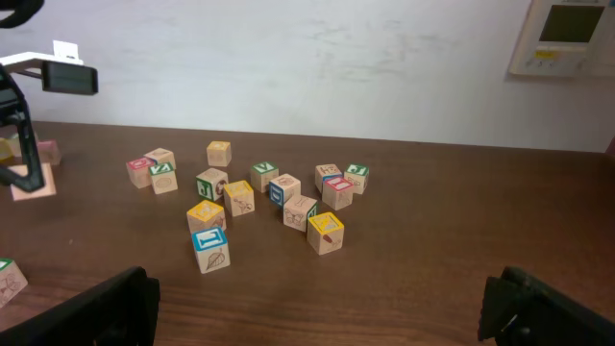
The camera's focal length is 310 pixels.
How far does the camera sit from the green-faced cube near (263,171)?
Close to 43.3 cm.
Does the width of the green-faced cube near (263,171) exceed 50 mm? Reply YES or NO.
NO
